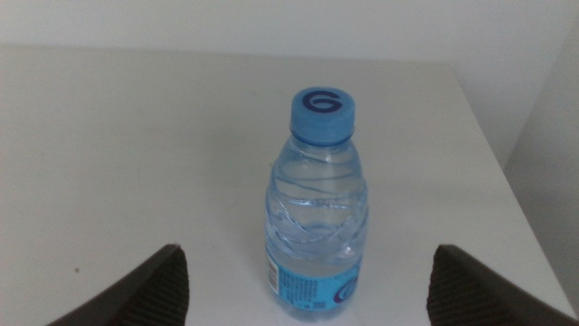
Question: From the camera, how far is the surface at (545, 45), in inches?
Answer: 21.4in

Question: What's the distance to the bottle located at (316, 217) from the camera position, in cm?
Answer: 21.8cm

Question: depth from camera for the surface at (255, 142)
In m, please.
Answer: 0.427m

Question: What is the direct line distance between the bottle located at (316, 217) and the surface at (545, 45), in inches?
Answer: 19.5in

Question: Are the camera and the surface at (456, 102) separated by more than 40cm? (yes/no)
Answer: yes

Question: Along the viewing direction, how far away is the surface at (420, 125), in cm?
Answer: 45.7cm

